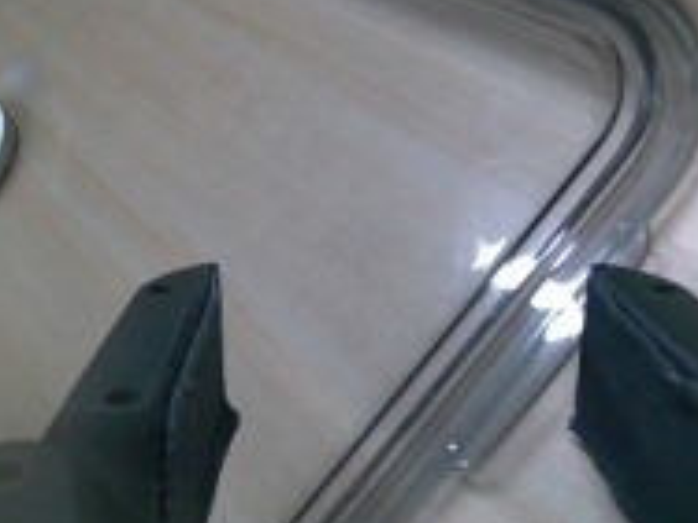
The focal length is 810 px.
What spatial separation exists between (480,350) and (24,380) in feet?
0.309

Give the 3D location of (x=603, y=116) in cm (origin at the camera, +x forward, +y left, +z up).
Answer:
(12.4, -3.9, 2.2)

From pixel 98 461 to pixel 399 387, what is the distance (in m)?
0.060

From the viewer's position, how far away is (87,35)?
0.202 meters

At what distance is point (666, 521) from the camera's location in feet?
0.249

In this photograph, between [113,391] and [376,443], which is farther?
[376,443]

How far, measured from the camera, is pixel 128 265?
0.159 meters

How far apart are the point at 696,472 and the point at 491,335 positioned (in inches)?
1.89

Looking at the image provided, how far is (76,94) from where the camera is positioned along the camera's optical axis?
193 millimetres

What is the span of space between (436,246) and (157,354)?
0.201 feet

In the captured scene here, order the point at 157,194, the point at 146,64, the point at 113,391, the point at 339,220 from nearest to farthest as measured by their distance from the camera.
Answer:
the point at 113,391, the point at 339,220, the point at 157,194, the point at 146,64

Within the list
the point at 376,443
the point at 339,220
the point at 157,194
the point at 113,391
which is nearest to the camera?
the point at 113,391

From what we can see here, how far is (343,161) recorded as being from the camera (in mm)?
145

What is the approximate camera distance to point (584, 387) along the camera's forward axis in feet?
0.302

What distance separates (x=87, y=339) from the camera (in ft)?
0.510

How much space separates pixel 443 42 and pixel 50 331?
95mm

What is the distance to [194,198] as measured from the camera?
15.9 cm

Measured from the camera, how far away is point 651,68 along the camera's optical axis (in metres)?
0.123

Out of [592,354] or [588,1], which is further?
[588,1]

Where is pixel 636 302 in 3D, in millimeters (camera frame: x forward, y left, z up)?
(82, -29, -4)

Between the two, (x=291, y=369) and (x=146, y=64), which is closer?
(x=291, y=369)

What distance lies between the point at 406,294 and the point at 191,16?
96 mm

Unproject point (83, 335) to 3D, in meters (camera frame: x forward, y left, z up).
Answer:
(0.157, 0.052, -0.015)
